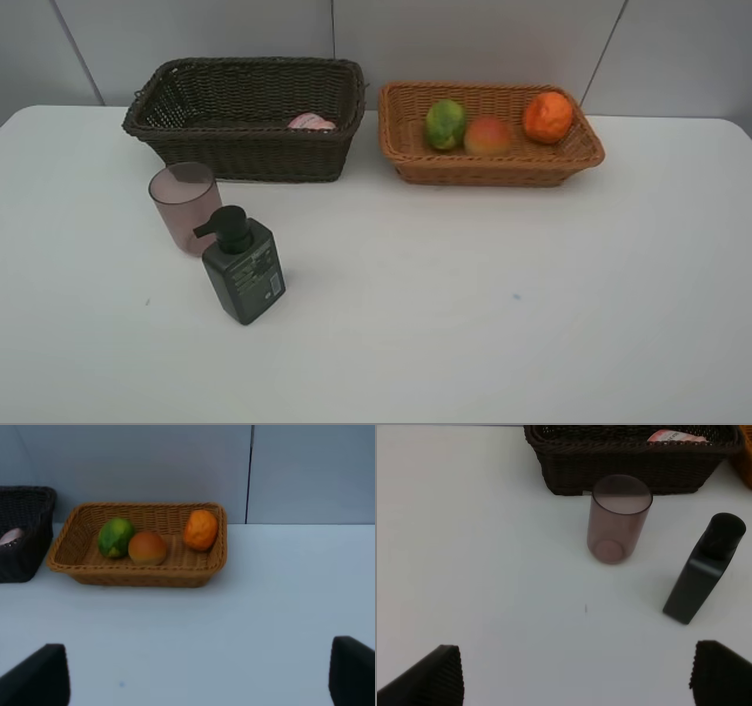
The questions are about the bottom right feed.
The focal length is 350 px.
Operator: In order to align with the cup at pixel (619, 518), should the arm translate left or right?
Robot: Right
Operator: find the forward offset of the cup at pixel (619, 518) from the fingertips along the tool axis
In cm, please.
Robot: 26.9 cm
